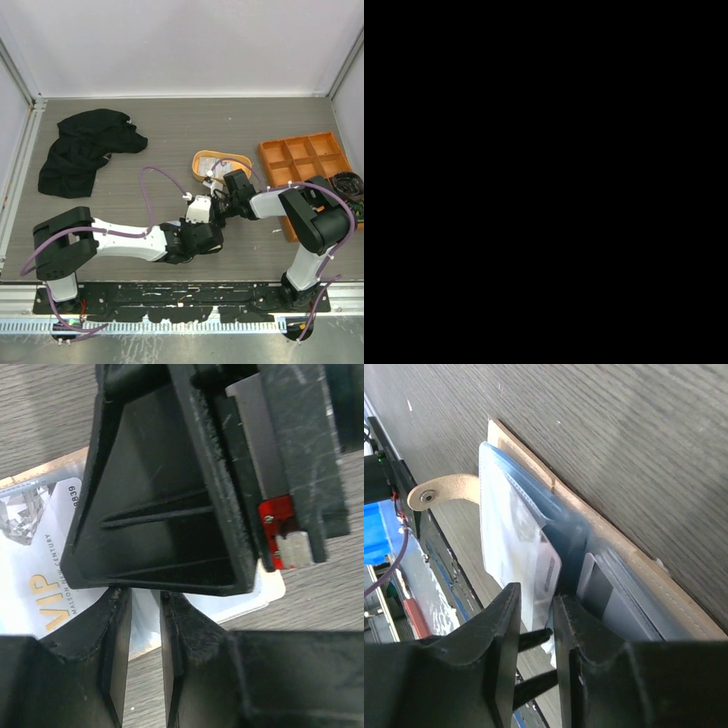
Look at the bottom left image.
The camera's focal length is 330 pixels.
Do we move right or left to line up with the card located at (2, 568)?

left

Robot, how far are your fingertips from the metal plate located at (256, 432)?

9.3 centimetres

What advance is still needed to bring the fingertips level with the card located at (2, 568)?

0.6 centimetres

